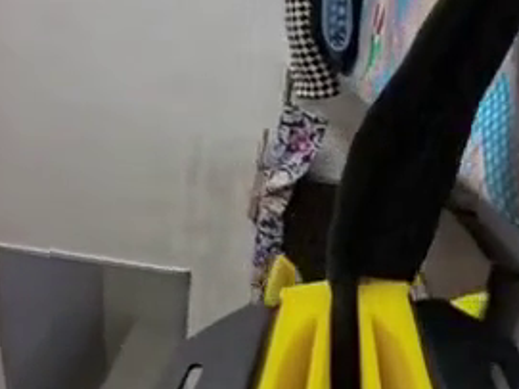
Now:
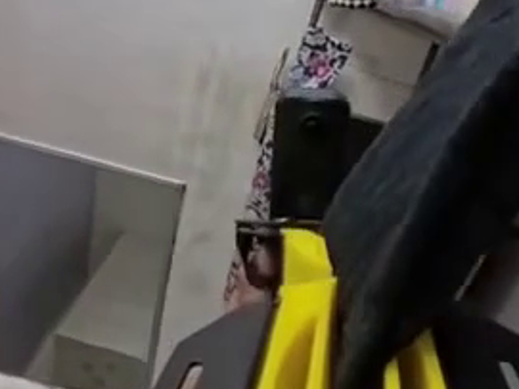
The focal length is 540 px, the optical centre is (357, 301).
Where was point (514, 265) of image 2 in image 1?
[514, 307]
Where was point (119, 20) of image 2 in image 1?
[103, 123]
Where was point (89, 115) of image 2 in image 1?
[88, 217]
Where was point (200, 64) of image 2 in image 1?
[186, 155]
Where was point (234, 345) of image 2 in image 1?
on the gripper
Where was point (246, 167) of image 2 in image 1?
[244, 248]
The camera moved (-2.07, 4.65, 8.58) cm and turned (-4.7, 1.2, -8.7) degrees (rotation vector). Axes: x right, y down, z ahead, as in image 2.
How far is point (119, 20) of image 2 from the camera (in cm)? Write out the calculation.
Match in image 1: (103, 123)
Lens distortion: too large to triangulate
Depth by eye: about 166.8 cm
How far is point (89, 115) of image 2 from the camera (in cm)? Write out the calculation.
Match in image 1: (88, 217)
Lens distortion: too large to triangulate
Depth by eye: about 187.0 cm
